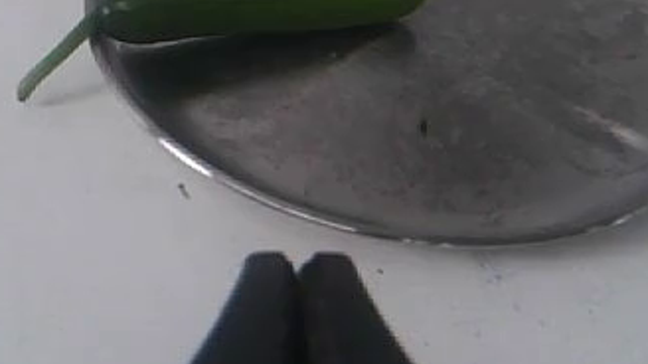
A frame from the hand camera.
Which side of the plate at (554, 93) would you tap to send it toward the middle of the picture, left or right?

Right

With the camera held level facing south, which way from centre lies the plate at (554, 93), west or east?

West

